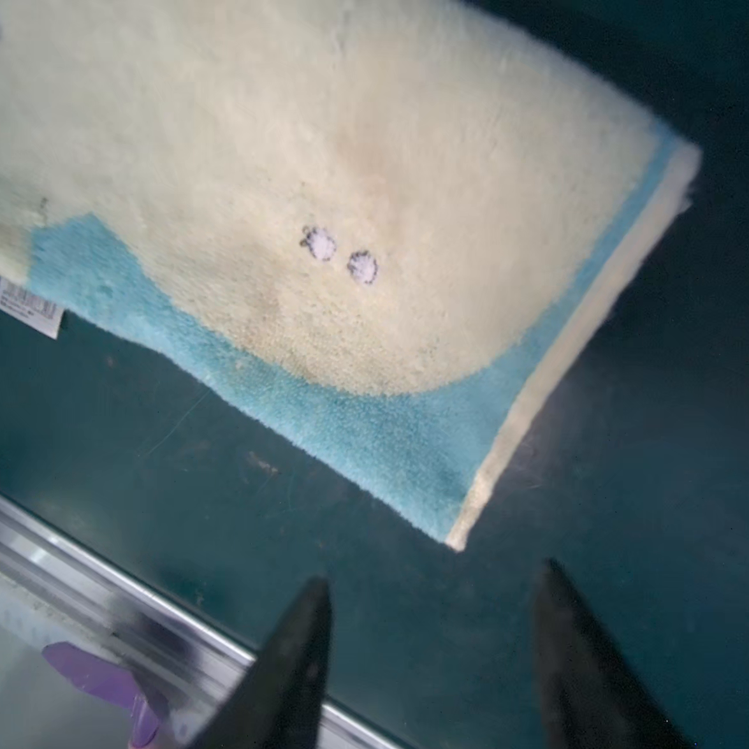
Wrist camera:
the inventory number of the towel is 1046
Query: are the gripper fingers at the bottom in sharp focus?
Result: no, the dark fingers at the bottom are blurry.
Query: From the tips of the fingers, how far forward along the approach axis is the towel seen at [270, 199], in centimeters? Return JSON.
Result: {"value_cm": 6.7}
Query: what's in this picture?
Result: a cream and blue towel with a white edge lies on a dark green surface, with a metal rail and something purple at the lower left and two dark gripper fingers at the bottom.
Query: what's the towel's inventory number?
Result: the towel's inventory number is 1046.
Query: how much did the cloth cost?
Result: i can't tell the price of the cloth from the photo.
